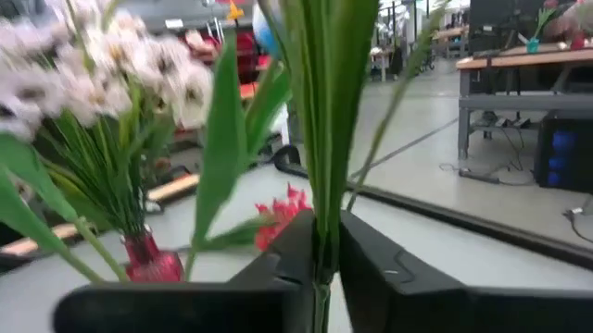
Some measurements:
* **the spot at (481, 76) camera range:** 253 cm
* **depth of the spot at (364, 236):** 8 cm
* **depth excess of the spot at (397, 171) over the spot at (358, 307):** 249 cm
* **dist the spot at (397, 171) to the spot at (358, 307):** 263 cm
